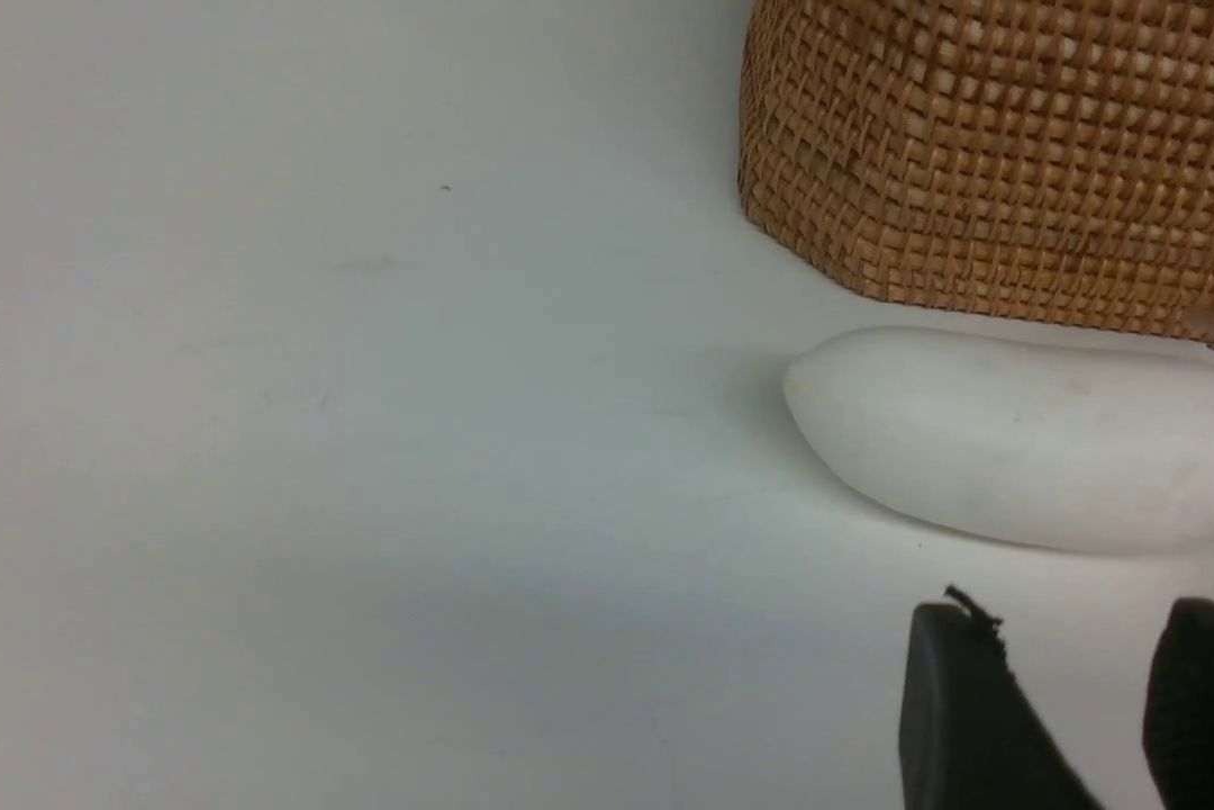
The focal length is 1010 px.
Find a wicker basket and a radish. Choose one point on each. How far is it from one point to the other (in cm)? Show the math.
Wicker basket: pixel (1090, 161), depth ≈ 30.0 cm
Radish: pixel (1060, 448), depth ≈ 24.2 cm
Gap across the image ≈ 8.8 cm
Depth gap = 30.0 − 24.2 = 5.8 cm
Straight-line distance = √(gap across the image² + depth gap²) = √(8.8² + 5.8²) = 10.5 cm
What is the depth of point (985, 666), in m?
0.096
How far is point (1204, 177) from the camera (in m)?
0.303
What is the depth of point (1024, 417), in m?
0.243
